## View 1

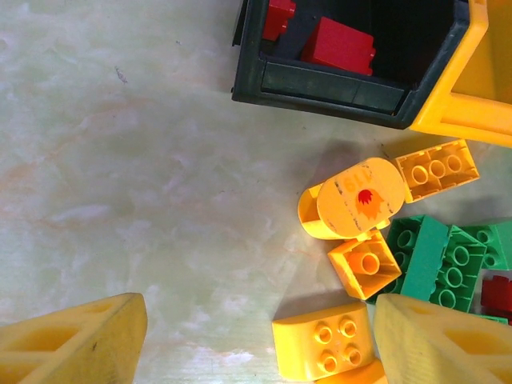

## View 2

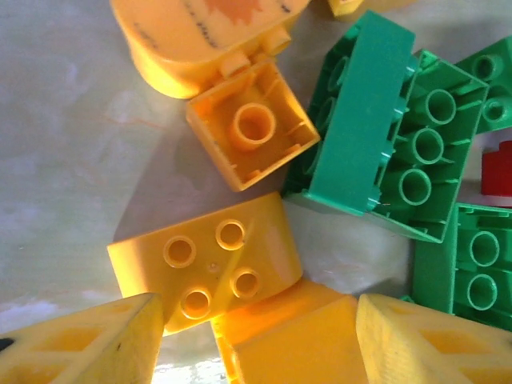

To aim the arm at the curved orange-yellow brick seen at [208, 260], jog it 1.6 cm left and 0.6 cm up.
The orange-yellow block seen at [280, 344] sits 1.6 cm from the gripper's fingertips.
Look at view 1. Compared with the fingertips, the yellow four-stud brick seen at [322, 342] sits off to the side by 3.5 cm right.
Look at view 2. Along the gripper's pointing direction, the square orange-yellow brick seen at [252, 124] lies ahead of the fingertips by 3.4 cm.
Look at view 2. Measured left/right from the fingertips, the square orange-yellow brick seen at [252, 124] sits 0.3 cm left.
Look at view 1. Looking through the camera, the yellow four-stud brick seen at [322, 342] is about 17.6 cm away.
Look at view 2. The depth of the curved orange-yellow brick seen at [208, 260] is 9.8 cm.
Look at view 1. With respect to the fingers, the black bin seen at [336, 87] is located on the right.
